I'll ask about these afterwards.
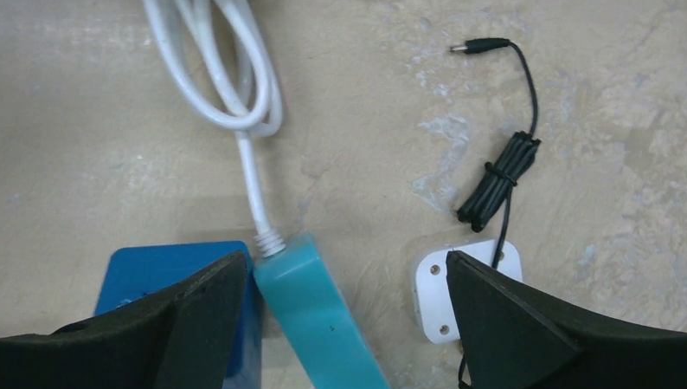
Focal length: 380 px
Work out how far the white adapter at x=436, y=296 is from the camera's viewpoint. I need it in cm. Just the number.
21.3

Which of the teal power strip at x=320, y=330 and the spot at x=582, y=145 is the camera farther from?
spot at x=582, y=145

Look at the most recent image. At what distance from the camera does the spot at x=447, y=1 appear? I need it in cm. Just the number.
22.1

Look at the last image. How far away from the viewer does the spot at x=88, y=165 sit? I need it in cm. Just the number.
20.2

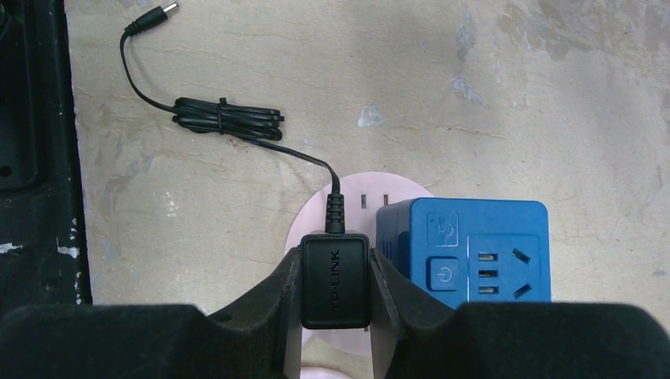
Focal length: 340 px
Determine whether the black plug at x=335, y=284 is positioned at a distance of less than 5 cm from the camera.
Nope

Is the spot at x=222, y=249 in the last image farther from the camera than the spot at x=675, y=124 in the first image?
Nope

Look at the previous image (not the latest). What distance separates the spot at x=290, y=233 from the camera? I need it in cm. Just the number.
21.7

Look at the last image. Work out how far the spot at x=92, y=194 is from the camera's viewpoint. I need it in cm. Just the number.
20.0

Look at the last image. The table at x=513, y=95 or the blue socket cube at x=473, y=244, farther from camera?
table

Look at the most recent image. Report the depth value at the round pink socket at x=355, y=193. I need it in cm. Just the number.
21.9

